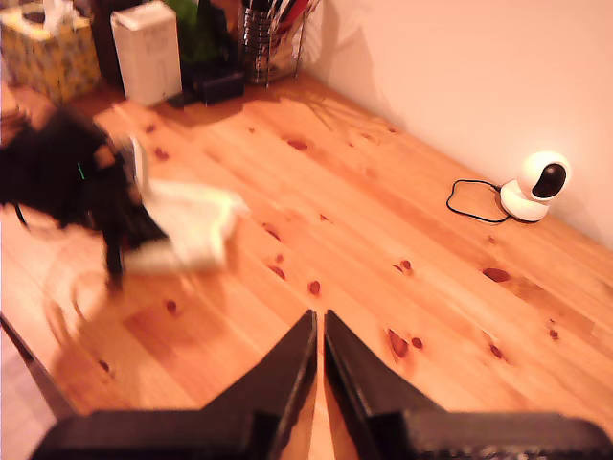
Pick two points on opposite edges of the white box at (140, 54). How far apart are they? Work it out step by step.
Actual size ≈ 10.4 cm
Opposite edges: (119, 59), (177, 47)
Size in pixels = √((177 - 119)² + (59 - 47)²) = 59 px
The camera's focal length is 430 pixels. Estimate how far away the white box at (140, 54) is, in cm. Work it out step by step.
Distance from the camera = focal length · actual size / size in pixels = 430 · 10.4 / 59 = 75.8 cm
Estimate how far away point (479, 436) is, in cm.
5.4
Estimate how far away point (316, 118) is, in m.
0.897
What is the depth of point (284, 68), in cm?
100.1
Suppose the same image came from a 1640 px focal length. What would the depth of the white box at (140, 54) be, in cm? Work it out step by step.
Distance from the camera = focal length · actual size / size in pixels = 1640 · 10.4 / 59 = 289.1 cm
